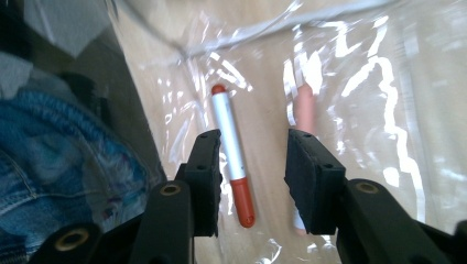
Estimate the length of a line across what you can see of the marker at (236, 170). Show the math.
True size ~ 13.8 cm
Endpoints: (217, 84), (249, 227)
Apparent size = sqrt((249 - 217)**2 + (227 - 84)**2) = 147 px
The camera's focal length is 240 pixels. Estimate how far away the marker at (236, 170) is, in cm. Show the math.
Depth = focal length * true size / apparent size = 240 * 13.8 / 147 = 22.5 cm
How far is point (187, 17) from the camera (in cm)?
23.7
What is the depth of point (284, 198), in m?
0.227
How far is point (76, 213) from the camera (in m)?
0.220
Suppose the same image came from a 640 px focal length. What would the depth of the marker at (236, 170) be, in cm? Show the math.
Depth = focal length * true size / apparent size = 640 * 13.8 / 147 = 60.1 cm
